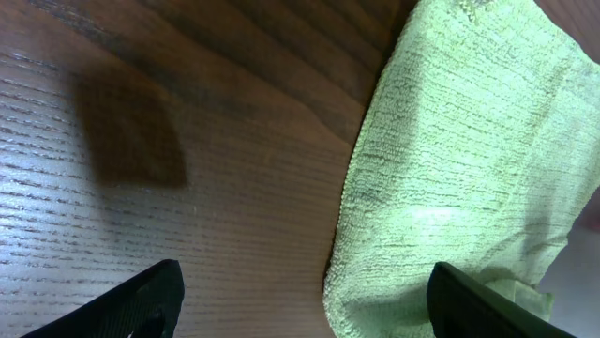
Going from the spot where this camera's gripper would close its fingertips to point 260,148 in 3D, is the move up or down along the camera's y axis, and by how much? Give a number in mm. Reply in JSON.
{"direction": "up", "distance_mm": 43}

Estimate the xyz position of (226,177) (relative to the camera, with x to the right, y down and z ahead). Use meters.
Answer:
(-0.031, 0.003, 0.126)

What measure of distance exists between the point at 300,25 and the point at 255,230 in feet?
0.295

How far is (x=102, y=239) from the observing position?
11.1cm

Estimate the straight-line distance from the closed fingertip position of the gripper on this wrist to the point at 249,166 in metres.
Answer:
0.053

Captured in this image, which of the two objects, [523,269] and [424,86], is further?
[523,269]

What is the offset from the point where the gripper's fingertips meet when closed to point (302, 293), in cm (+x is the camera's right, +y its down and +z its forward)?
(0.1, 3.5, 7.4)

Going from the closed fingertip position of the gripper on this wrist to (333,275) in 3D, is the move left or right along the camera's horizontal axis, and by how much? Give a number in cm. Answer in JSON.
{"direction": "right", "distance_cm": 1.9}

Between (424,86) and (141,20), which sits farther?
(424,86)

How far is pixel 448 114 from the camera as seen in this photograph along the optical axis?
172 millimetres

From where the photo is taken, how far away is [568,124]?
0.243 m

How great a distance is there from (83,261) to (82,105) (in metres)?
0.057

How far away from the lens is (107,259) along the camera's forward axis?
0.114m

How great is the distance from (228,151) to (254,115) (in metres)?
0.018

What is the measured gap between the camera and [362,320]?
193mm

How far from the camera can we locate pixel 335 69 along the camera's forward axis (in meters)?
0.133

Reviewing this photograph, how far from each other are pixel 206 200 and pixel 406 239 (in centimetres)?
12.7

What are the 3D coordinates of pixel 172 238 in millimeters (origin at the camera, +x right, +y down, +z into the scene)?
(-53, 28, 124)

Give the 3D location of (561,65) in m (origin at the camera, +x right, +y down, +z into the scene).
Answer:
(0.180, -0.073, 0.210)

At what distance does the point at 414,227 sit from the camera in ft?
0.624

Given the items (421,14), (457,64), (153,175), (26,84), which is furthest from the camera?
(457,64)

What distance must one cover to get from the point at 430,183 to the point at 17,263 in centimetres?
19.2

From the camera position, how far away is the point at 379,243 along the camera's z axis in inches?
7.03

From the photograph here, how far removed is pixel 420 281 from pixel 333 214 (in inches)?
3.99

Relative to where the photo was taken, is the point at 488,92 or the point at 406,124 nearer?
the point at 406,124

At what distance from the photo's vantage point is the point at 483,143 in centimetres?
19.6

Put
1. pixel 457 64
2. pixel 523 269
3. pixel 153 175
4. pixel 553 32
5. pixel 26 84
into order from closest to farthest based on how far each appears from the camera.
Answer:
pixel 26 84
pixel 153 175
pixel 457 64
pixel 553 32
pixel 523 269
